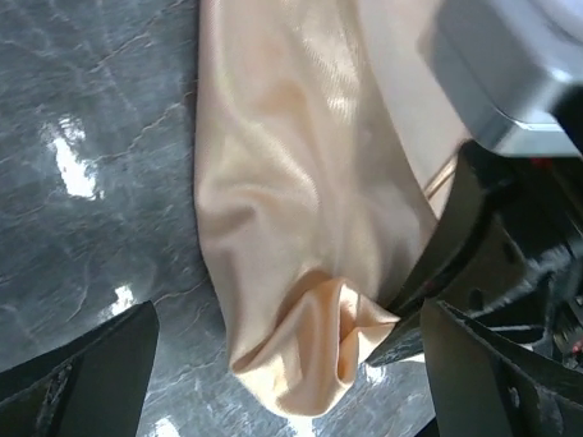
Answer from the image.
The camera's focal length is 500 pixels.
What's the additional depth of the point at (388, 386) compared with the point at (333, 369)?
92 millimetres

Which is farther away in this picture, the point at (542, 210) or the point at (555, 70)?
the point at (542, 210)

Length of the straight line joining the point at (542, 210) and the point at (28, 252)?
147 millimetres

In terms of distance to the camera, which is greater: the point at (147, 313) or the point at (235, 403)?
the point at (235, 403)

